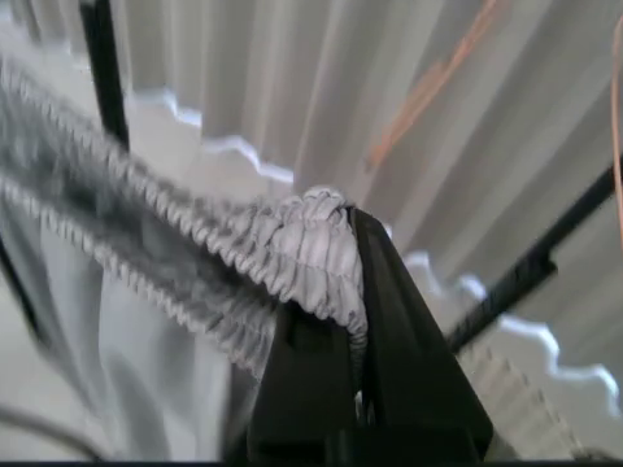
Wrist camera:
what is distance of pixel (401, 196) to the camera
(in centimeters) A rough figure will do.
Looks like 131 centimeters.
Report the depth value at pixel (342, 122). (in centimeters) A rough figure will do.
Roughly 127 centimeters from the viewpoint.
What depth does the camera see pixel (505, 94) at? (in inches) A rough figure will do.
Approximately 37 inches.
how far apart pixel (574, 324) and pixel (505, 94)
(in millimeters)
Straight line: 719 millimeters.
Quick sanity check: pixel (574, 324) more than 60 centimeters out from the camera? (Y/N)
Y
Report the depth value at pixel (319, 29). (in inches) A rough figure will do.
Maybe 44 inches.
